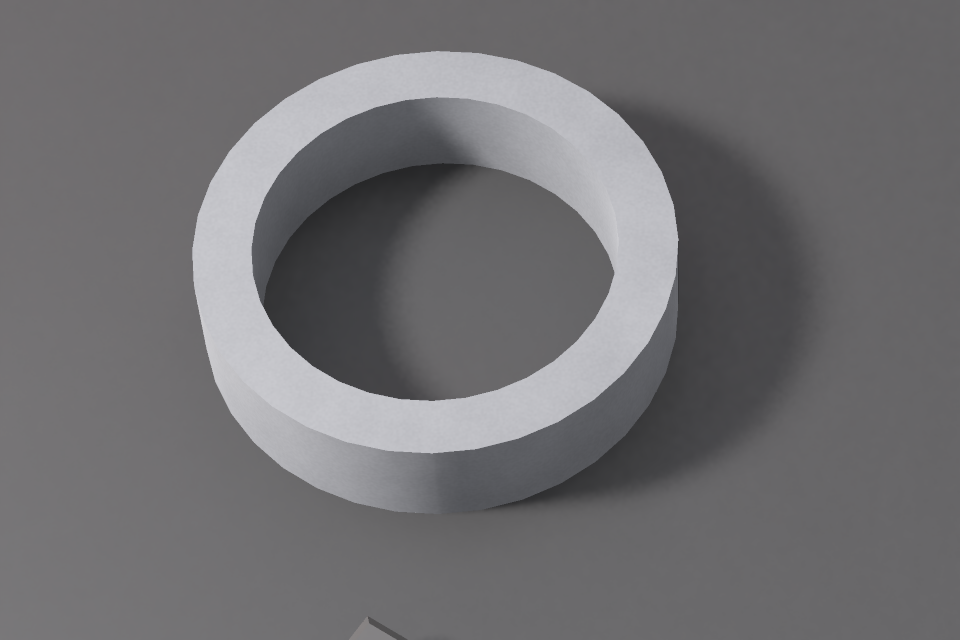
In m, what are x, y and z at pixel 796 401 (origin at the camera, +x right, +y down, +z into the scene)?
(0.066, 0.017, 0.753)

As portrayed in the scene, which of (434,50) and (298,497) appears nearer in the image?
(298,497)

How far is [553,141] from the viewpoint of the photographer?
76.8cm

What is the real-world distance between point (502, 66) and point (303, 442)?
9.7 centimetres

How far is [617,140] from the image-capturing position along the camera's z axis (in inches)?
30.01

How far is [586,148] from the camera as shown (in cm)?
76.2

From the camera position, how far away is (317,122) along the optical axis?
2.521ft

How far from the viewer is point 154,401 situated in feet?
2.495

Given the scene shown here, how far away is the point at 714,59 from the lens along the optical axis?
0.803 meters

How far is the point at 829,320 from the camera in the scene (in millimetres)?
764

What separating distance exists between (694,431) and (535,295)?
0.156ft

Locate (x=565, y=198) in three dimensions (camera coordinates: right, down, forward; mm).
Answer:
(18, -26, 782)

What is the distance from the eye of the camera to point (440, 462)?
0.726 metres

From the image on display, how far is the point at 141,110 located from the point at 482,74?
81mm

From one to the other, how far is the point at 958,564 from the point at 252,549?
0.143 metres

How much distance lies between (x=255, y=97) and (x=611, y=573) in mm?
144

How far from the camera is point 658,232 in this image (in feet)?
2.458

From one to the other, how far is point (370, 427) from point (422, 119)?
8.2 centimetres

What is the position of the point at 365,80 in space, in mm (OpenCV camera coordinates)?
(-24, -51, 774)

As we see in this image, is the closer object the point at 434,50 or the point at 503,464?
the point at 503,464
